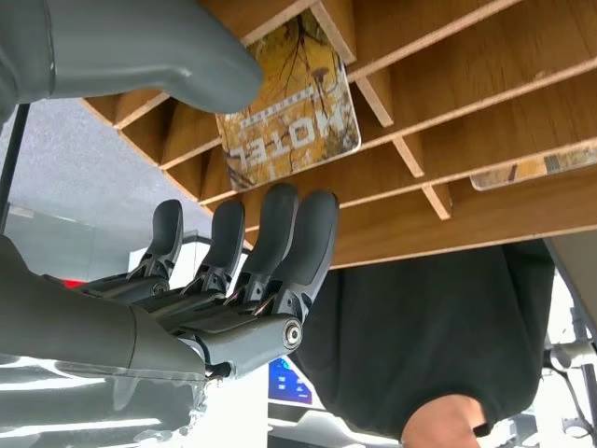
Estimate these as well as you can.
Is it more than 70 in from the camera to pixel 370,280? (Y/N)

N

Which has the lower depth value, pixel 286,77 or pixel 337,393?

pixel 286,77

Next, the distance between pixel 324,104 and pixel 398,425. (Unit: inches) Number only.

25.5

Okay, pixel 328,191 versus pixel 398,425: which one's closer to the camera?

pixel 328,191

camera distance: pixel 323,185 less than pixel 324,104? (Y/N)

N

